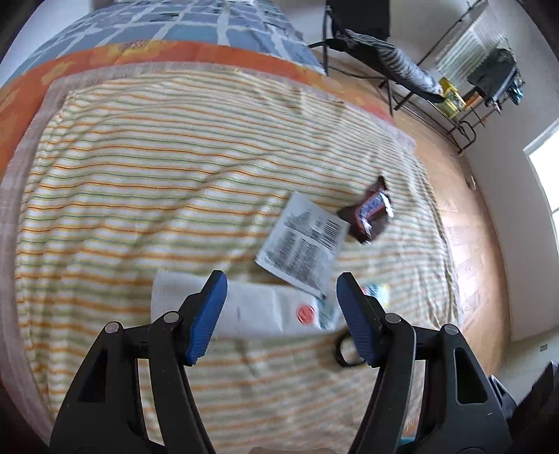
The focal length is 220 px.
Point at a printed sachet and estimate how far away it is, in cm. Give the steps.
Position in the image: (304, 244)
Endpoints: (274, 226), (335, 262)
Size in the image = sqrt((335 - 274)**2 + (262 - 226)**2) = 71 px
True size ~ 5.9 cm
Distance = focal length * true size / size in the image = 220 * 5.9 / 71 = 18.3 cm
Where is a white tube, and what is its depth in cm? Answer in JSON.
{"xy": [252, 307], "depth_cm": 12.7}
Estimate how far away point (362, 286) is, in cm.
18.5
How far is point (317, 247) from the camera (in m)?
0.173
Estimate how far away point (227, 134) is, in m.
0.186
